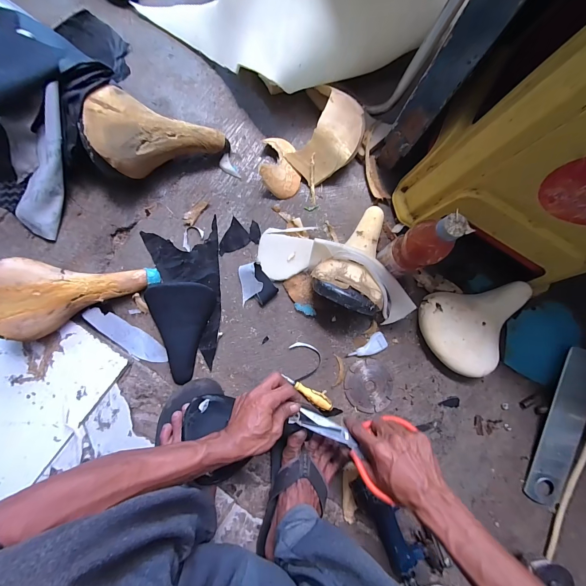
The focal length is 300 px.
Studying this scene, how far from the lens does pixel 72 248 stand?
0.56m

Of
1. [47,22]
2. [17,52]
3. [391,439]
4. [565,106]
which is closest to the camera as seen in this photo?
[565,106]

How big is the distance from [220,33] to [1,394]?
766 mm

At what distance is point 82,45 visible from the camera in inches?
22.88

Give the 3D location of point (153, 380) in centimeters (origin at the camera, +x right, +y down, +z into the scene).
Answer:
(-26.0, 16.3, 55.6)

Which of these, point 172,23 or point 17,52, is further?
point 172,23

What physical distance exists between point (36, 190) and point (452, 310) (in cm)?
78.3

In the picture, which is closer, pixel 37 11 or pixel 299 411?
pixel 299 411

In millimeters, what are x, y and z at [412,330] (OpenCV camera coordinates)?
(245, 77, 607)

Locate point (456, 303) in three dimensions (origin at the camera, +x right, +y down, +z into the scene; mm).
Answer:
(312, 21, 567)

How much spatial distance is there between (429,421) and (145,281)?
0.61m

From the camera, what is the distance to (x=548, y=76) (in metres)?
0.33

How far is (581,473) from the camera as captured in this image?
0.59m

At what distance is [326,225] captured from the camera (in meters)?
0.61

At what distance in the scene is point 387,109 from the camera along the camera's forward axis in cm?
60.0

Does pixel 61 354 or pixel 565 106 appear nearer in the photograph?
pixel 565 106

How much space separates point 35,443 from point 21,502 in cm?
31.8

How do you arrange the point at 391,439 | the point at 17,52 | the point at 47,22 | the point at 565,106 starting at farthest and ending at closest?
1. the point at 47,22
2. the point at 17,52
3. the point at 391,439
4. the point at 565,106

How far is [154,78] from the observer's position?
610 mm

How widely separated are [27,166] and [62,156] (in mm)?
95

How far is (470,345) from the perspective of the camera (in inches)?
21.89

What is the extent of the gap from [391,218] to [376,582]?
0.57 m

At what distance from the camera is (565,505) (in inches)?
23.12
